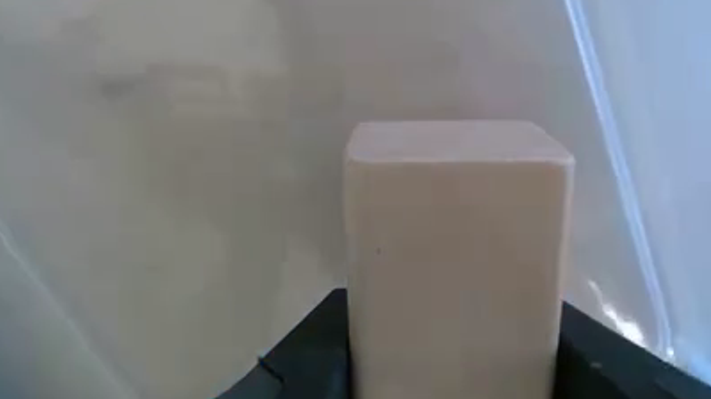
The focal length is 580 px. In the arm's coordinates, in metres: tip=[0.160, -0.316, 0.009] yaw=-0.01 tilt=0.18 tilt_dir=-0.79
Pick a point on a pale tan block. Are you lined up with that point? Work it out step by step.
Pale tan block: pixel (455, 301)
Where the gripper would land: (432, 319)
Gap right in the picture ≈ -0.003 m
Gap up in the picture ≈ 0.023 m
Picture right, in the arm's axes = (cos(yaw), sin(yaw)) = (cos(-0.01), sin(-0.01)) = (1.000, -0.010)
Picture up, in the arm's axes = (-sin(yaw), cos(yaw)) = (0.010, 1.000)
Move = gap right × picture right + gap up × picture up = -0.003 × (1.000, -0.010) + 0.023 × (0.010, 1.000) = (-0.003, 0.023) m
Goal = tip + move = (0.160, -0.316) + (-0.003, 0.023) = (0.157, -0.293) m
Distance to move = √((-0.003)² + 0.023²) = 0.023 m
Lined up (within 0.02 m)? 0.023 ≥ 0.02, so no
